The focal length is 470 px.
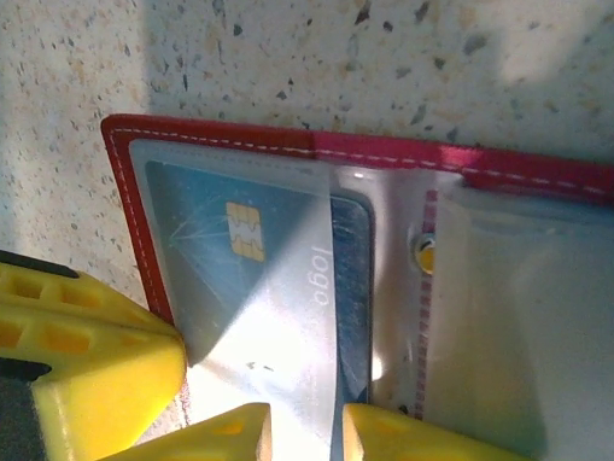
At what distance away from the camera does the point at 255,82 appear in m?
0.085

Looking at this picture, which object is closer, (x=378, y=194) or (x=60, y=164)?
(x=378, y=194)

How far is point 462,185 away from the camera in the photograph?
63 millimetres

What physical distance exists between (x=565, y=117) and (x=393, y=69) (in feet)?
0.077

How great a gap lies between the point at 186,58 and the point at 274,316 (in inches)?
2.15

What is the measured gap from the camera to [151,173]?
0.343 ft

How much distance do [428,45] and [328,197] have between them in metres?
0.026

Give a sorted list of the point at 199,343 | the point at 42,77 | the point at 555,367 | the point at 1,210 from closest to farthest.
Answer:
the point at 555,367
the point at 199,343
the point at 42,77
the point at 1,210

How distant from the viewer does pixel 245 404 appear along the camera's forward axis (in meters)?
0.086

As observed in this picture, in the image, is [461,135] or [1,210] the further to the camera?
[1,210]

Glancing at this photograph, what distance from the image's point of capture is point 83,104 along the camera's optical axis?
5.06 inches

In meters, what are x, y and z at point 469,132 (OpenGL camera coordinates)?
(0.022, 0.013, -0.064)

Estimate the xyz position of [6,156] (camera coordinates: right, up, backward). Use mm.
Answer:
(-116, 29, -182)

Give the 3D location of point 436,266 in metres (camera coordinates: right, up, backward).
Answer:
(0.019, -0.005, -0.068)

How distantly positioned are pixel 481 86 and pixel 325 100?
0.025 meters

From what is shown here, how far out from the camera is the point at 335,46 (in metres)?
0.072

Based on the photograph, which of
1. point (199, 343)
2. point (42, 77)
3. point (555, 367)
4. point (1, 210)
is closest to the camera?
point (555, 367)

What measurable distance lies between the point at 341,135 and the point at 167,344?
0.233 ft

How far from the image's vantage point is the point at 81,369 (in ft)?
0.306

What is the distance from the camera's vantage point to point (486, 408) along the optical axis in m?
0.070

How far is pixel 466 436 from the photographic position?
7.4 cm

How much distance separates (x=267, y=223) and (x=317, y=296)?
1.6 cm

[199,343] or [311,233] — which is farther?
[199,343]
